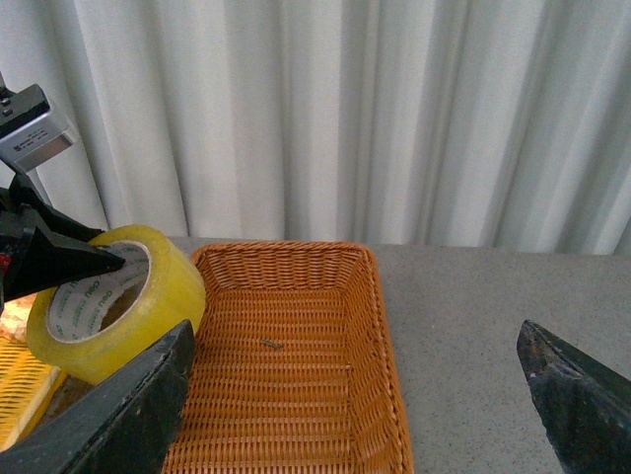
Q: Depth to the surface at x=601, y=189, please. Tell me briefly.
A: 62.7 cm.
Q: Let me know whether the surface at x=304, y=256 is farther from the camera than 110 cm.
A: No
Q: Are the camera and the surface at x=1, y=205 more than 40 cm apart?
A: No
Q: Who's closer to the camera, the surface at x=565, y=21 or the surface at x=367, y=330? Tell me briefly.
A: The surface at x=367, y=330, by the look of it.
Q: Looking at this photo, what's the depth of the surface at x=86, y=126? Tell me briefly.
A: Roughly 61.2 cm from the viewpoint.
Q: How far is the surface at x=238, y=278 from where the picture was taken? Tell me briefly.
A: Estimated at 54.4 cm.
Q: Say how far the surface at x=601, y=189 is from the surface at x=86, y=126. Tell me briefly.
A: About 82.8 cm.
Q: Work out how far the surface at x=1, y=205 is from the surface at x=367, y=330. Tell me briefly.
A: ~33.2 cm
